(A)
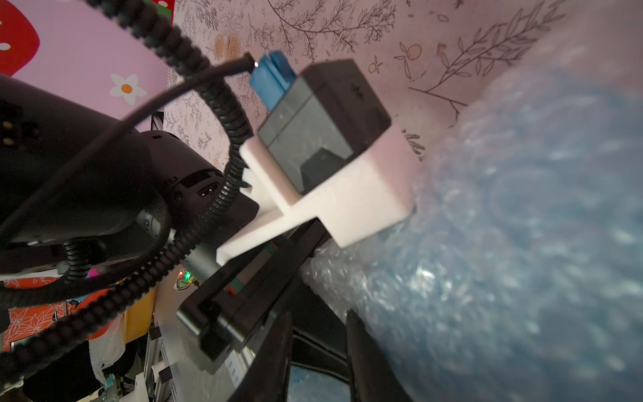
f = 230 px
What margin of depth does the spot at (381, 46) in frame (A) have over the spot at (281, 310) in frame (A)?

about 2.0in

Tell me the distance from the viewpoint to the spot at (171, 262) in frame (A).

about 4.3in

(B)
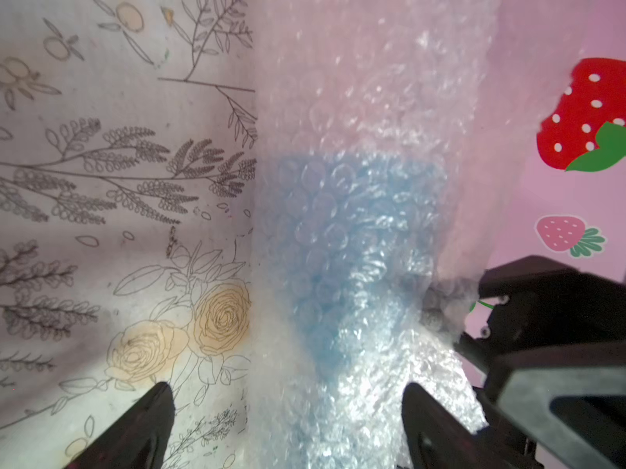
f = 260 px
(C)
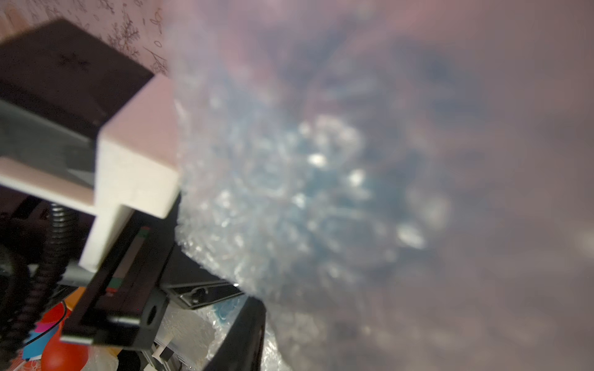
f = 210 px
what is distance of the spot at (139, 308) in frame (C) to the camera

about 3.6in

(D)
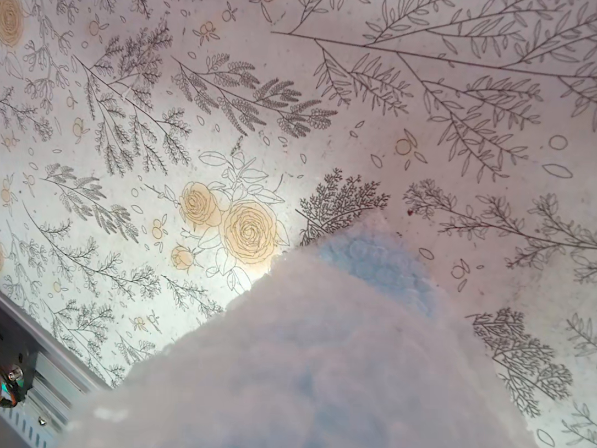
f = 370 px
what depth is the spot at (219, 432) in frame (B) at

about 5.6in

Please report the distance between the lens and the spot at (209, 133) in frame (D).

about 9.2in

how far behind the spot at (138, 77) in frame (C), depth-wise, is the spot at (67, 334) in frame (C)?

about 0.8in

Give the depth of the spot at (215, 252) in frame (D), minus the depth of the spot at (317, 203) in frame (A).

6.9in

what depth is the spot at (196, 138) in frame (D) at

about 9.3in

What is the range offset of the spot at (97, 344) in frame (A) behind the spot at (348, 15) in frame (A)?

about 18.0in

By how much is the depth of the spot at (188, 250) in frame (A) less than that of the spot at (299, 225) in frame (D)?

4.4in

